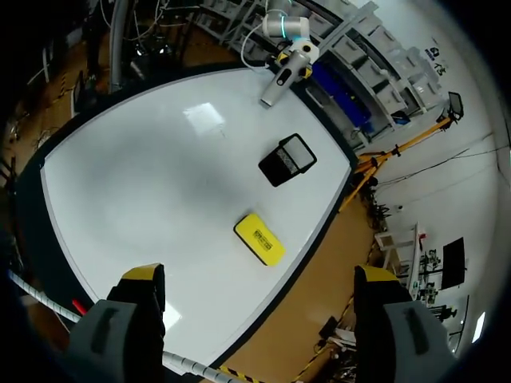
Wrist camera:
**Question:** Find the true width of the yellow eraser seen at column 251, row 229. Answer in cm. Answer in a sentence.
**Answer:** A grasp on the yellow eraser seen at column 251, row 229 requires a jaw opening of about 5.1 centimeters.

